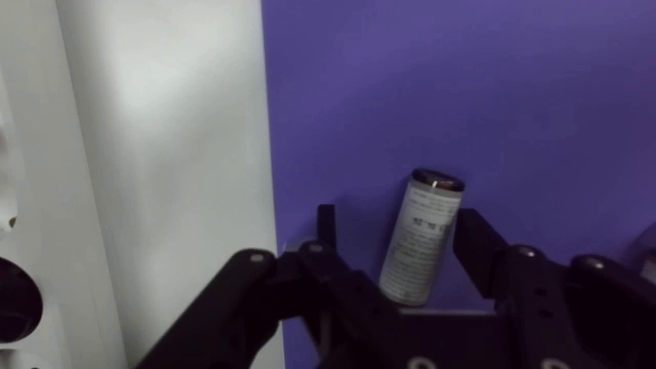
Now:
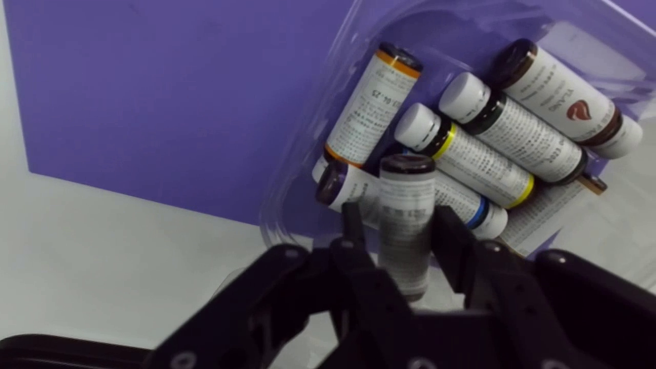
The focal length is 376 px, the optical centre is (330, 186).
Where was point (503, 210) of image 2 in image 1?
out of view
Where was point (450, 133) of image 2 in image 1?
out of view
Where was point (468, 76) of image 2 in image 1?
out of view
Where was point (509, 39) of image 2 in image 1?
out of view
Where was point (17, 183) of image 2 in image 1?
out of view
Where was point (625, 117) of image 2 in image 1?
out of view
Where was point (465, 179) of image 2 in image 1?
out of view
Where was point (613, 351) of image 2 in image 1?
on the gripper
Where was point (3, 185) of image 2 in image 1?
out of view
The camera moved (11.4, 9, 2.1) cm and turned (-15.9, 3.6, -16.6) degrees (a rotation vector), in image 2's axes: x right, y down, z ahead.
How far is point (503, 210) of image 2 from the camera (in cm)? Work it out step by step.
Match in image 1: out of view, so can't triangulate
Estimated depth ≈ 22.5 cm
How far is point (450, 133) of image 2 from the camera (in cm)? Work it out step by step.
Match in image 1: out of view, so can't triangulate
Estimated depth ≈ 19.5 cm
